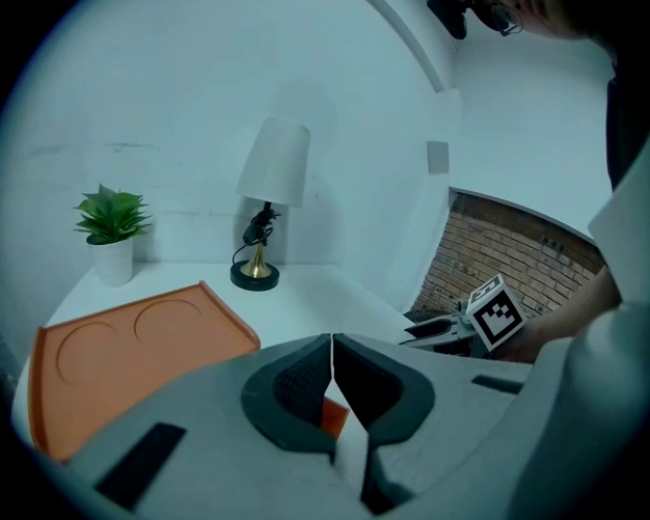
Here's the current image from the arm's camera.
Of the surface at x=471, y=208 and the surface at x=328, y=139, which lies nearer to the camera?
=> the surface at x=328, y=139
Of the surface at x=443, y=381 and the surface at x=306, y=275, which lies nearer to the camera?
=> the surface at x=443, y=381
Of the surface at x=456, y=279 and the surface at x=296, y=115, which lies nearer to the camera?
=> the surface at x=296, y=115
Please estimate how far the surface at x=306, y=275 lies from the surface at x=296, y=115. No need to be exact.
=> 51cm
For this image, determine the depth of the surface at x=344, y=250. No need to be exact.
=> 72cm
